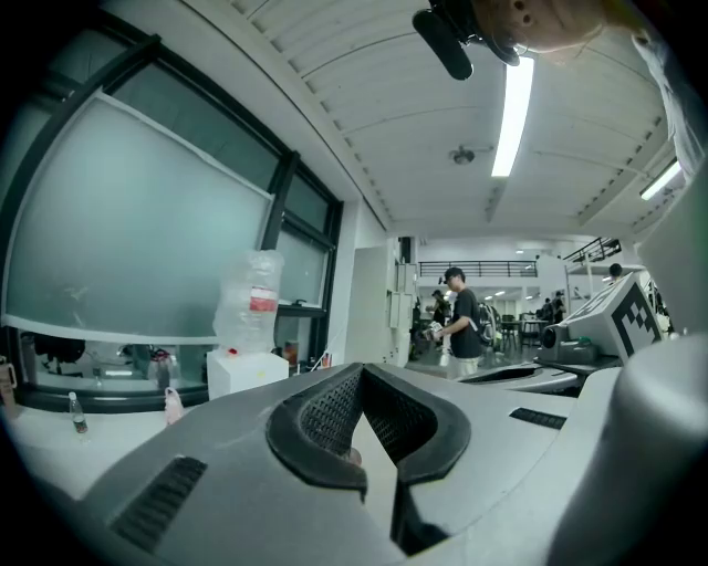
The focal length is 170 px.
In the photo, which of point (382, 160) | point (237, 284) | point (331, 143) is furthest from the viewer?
point (382, 160)

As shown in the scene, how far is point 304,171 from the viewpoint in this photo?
64.15 inches

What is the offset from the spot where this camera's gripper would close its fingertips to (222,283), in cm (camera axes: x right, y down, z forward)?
(-58.4, -4.1, 49.1)

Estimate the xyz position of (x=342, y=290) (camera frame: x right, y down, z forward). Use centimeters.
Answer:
(-17.8, 10.9, 189.8)

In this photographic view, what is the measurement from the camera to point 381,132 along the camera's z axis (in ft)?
4.563

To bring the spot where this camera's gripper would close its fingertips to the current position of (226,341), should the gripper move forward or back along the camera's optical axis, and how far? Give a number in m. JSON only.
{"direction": "forward", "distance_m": 0.457}

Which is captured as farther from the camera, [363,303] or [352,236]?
[352,236]

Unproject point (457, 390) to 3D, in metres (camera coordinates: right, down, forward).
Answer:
(0.046, 0.051, 0.062)

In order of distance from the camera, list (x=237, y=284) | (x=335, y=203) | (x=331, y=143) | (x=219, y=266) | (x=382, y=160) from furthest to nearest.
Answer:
(x=335, y=203), (x=382, y=160), (x=331, y=143), (x=219, y=266), (x=237, y=284)

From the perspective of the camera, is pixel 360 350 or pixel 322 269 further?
pixel 322 269

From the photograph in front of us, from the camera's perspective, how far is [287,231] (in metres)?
1.487

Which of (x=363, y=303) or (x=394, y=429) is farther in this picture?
(x=363, y=303)

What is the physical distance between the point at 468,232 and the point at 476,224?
20.8 cm

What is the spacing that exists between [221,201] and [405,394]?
1.444 metres

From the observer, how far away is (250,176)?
115.2cm

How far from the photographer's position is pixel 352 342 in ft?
5.627

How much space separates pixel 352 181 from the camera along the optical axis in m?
1.899

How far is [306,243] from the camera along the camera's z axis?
5.694 feet

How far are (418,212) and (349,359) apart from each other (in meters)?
2.566

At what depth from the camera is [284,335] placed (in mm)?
1736

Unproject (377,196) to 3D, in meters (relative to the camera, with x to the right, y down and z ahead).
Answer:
(0.309, -1.323, 2.440)

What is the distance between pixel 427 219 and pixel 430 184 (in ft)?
2.844

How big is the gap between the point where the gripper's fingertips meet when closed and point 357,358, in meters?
1.714

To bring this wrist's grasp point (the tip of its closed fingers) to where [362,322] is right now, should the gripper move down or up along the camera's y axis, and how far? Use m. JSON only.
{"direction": "down", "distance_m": 0.383}

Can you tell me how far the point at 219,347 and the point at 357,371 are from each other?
77.9 cm

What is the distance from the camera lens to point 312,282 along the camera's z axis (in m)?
1.821

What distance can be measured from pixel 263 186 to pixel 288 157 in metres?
0.438
